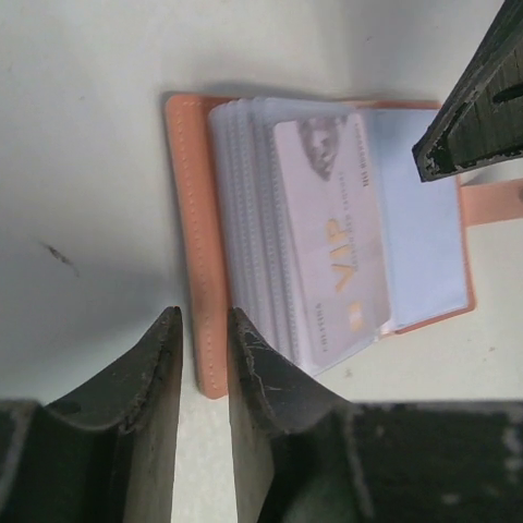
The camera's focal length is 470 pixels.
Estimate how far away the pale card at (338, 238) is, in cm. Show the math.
Physical span ≈ 8.6 cm
Edges: (317, 118), (357, 346)
Apparent span = √((357 − 317)² + (346 − 118)²) = 231 px
Depth = focal length × physical span / apparent span = 470 × 8.6 / 231 = 17.5 cm
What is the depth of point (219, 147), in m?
0.160
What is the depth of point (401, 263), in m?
0.205
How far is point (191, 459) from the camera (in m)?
0.163
